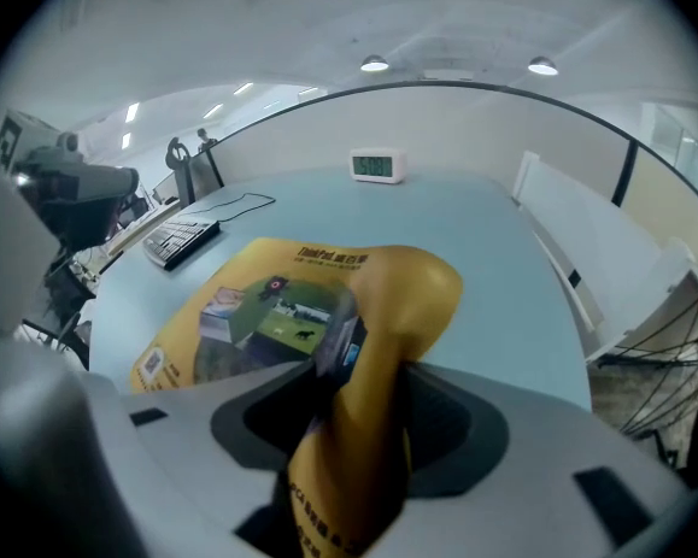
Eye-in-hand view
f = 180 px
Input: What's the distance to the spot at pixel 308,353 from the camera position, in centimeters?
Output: The spot at pixel 308,353 sits about 12.4 cm away.
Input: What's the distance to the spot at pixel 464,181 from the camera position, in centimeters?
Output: The spot at pixel 464,181 sits about 35.7 cm away.
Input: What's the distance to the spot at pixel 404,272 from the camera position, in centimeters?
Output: The spot at pixel 404,272 sits about 13.7 cm away.
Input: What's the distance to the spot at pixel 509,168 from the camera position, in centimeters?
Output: The spot at pixel 509,168 sits about 34.7 cm away.
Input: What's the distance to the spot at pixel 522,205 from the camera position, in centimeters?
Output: The spot at pixel 522,205 sits about 26.5 cm away.
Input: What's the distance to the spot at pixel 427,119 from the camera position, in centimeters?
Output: The spot at pixel 427,119 sits about 37.5 cm away.
